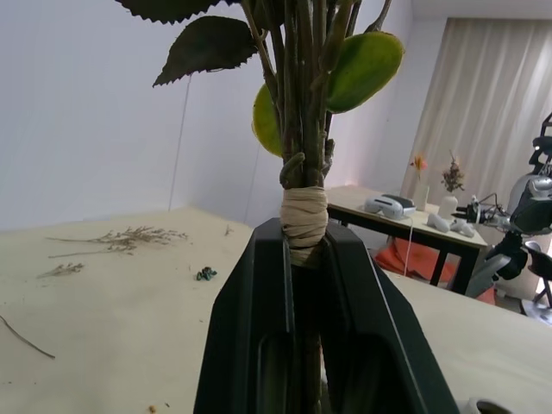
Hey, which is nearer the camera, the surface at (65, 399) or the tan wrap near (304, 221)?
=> the tan wrap near (304, 221)
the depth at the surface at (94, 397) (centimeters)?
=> 26 centimeters
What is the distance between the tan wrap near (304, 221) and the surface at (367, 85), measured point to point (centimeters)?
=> 4 centimeters
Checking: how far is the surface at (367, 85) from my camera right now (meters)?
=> 0.09 meters
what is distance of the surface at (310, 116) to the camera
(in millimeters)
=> 82 millimeters
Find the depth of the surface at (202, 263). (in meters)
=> 0.58 meters
